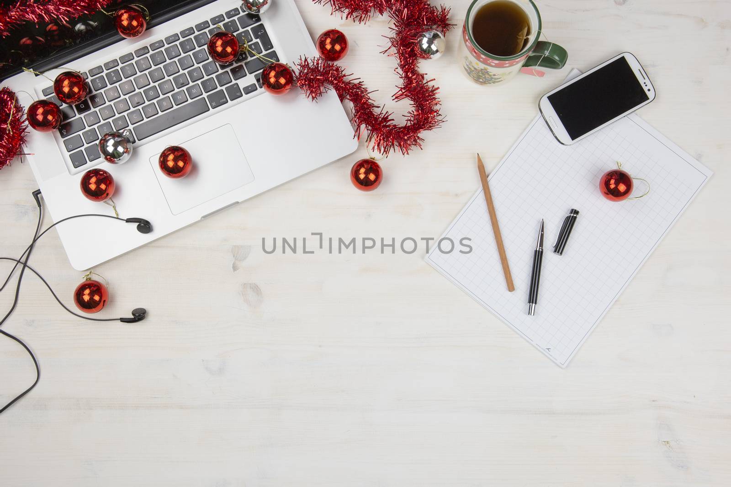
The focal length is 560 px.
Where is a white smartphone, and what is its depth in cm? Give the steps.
Location: (596, 98)
Endpoints: (548, 124), (646, 73)
Size in the image = √((646 − 548)² + (124 − 73)²) = 110 px
Physical size ≈ 13.4 cm
Depth = focal length × physical size ÷ size in the image = 560 × 13.4 ÷ 110 = 68.2 cm
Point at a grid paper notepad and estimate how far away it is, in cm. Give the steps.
Location: (592, 233)
Endpoints: (480, 303), (671, 143)
Size in the image = √((671 − 480)² + (303 − 143)²) = 249 px
Physical size ≈ 30.5 cm
Depth = focal length × physical size ÷ size in the image = 560 × 30.5 ÷ 249 = 68.6 cm
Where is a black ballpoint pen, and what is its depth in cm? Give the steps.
Location: (536, 272)
Endpoints: (531, 315), (542, 219)
Size in the image = √((542 − 531)² + (315 − 219)²) = 97 px
Physical size ≈ 11.6 cm
Depth = focal length × physical size ÷ size in the image = 560 × 11.6 ÷ 97 = 67.0 cm
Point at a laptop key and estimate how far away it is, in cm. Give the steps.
Location: (171, 118)
Endpoints: (135, 134), (207, 103)
Size in the image = √((207 − 135)² + (134 − 103)²) = 78 px
Physical size ≈ 9.3 cm
Depth = focal length × physical size ÷ size in the image = 560 × 9.3 ÷ 78 = 66.8 cm
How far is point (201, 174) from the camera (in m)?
0.665
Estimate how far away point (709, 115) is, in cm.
69.0
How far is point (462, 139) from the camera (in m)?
0.690
